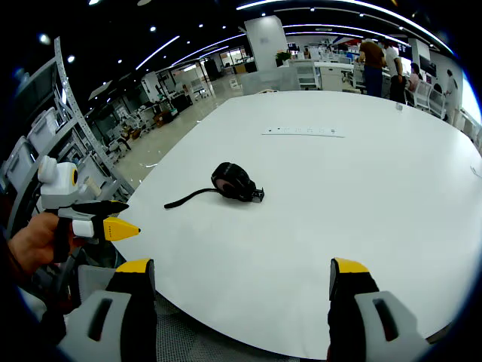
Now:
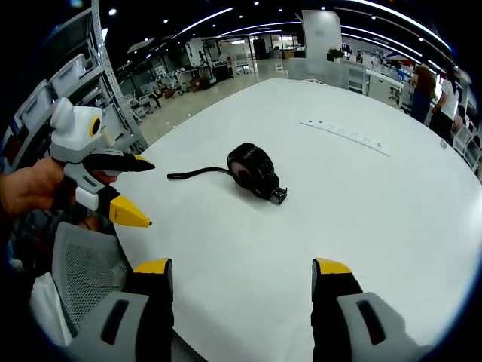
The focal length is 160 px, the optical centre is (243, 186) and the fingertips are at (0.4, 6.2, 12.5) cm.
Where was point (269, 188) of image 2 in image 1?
[249, 192]
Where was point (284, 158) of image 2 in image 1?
[255, 167]
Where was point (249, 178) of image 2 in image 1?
[232, 188]
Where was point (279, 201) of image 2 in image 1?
[260, 199]
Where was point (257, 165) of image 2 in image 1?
[235, 176]
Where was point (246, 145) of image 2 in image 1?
[223, 164]
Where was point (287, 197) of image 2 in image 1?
[265, 194]
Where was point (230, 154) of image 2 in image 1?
[213, 175]
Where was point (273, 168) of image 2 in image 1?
[247, 176]
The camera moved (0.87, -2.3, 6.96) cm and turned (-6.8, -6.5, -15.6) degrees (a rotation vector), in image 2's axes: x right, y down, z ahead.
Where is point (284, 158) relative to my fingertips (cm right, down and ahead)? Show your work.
Match in image 1: (255, 167)
Lens distortion: small
Corrected for the turn = (255, 167) rotated by (6.8, 6.5, 15.6) degrees = (281, 154)
Shift in y = 154 - 158 = -4 px, too small to triangulate
Depth by eye ~ 34.7 cm
Right of the camera ~ 9.1 cm
Down from the camera ~ -6.1 cm
From the fingertips = (right, down, depth) - fingertips = (9.1, -6.1, 34.7) - (0.4, 6.2, 12.5) = (8.7, -12.3, 22.2) cm
Would closing now pinch that exact spot? no
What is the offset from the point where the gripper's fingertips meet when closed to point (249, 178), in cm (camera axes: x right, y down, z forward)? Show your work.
Match in image 1: (232, 188)
Lens distortion: small
Corrected for the turn = (232, 188) rotated by (6.8, 6.5, 15.6) degrees = (252, 169)
Shift in y = 169 - 178 = -9 px, too small to triangulate
Depth by eye ~ 26.3 cm
Right of the camera = (x - centre x) * depth / focal length = (249 - 243) * 26.3 / 160 = 1.0 cm
Down from the camera = (y - centre y) * depth / focal length = (178 - 186) * 26.3 / 160 = -1.3 cm
From the fingertips = (right, down, depth) - fingertips = (1.0, -1.3, 26.3) - (0.4, 6.2, 12.5) = (0.6, -7.5, 13.8) cm
Would closing now pinch that exact spot? no
